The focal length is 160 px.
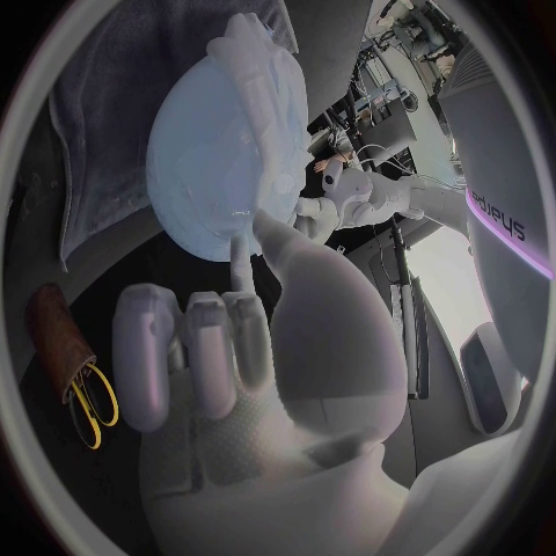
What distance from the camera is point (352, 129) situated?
0.538 m

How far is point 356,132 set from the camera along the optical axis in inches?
21.14

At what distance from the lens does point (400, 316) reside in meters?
0.480

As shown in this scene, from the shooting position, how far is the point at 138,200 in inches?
6.95

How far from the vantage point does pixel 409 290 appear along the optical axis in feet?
1.567

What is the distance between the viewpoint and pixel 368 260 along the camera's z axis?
2315 mm

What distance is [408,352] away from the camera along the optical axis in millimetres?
403

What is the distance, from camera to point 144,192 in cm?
17.5
